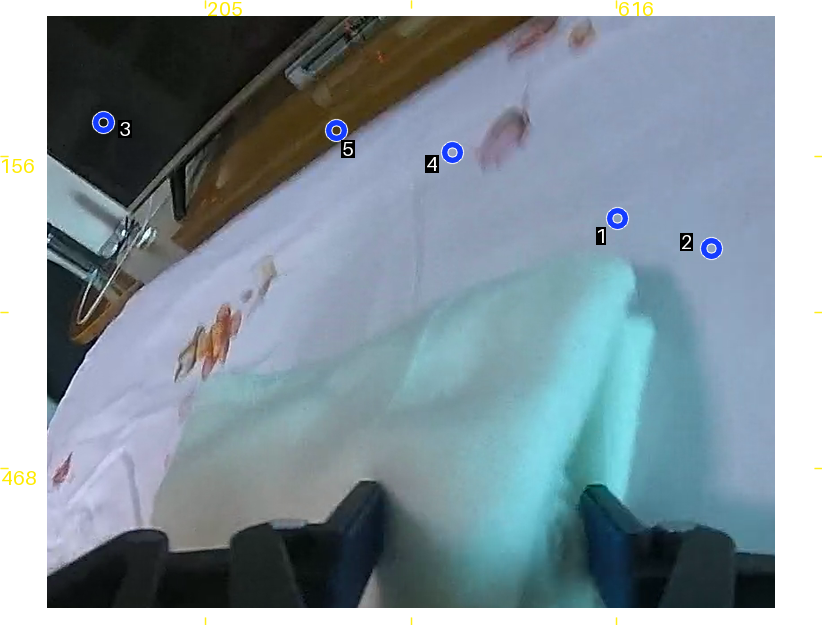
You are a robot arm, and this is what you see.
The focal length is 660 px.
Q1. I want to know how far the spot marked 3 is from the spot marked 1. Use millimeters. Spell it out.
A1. One thousand one hundred thirty-two millimetres.

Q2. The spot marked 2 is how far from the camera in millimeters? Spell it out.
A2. One hundred seventy-four millimetres.

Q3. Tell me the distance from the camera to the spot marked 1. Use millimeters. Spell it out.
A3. Two hundred eleven millimetres.

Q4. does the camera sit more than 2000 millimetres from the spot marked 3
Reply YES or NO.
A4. NO.

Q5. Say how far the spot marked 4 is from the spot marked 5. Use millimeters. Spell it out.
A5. Five hundred eighty-one millimetres.

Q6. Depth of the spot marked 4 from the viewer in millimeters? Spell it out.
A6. Three hundred twenty-six millimetres.

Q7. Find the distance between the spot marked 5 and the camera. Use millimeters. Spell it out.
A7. Eight hundred seventy millimetres.

